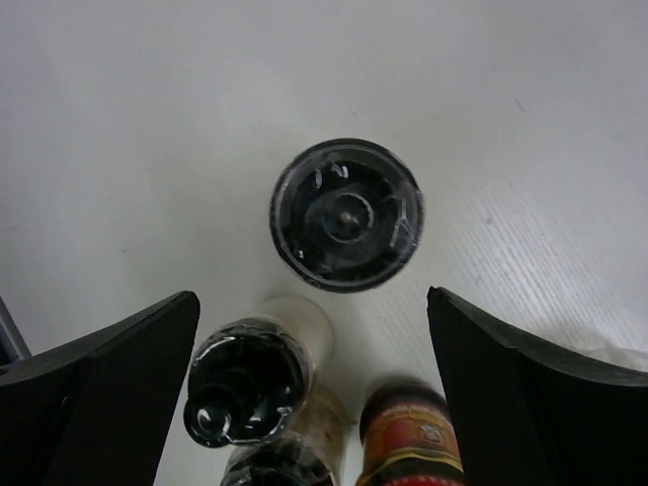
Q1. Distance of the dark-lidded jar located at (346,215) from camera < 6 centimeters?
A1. no

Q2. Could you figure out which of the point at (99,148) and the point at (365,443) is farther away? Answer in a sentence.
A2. Of the pair the point at (99,148) and the point at (365,443), the one farther out is the point at (99,148).

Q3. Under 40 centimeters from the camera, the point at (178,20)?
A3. yes

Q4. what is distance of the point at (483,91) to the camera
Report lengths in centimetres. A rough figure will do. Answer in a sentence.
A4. The estimated depth of the point at (483,91) from the camera is 27 centimeters.

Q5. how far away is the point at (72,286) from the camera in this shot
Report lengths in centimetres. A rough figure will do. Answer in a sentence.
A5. The camera is separated from the point at (72,286) by 32 centimeters.

